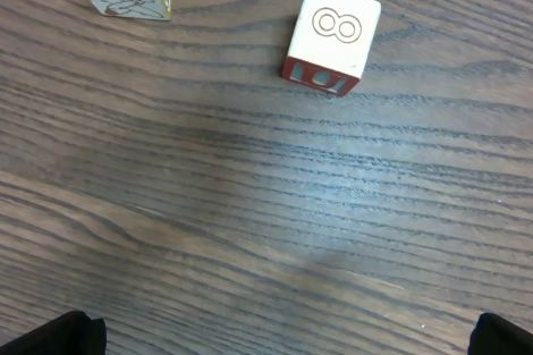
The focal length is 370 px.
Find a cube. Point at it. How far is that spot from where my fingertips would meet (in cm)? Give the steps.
Where the fingertips would meet: at (269, 334), depth ≈ 9.5 cm
Cube: at (336, 25), depth ≈ 14.2 cm
Forward = object depth - fingertip depth = 14.2 - 9.5 = 4.7 cm
Right of the fingertips ≈ 2.5 cm
Down from the fingertips ≈ -10.3 cm
Straight-line distance = sqrt(forward^2 + right^2 + down^2) = sqrt(4.7^2 + 2.5^2 + (-10.3)^2) = 11.6 cm
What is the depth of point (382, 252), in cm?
17.6
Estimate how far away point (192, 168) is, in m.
0.170
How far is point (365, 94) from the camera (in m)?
0.173
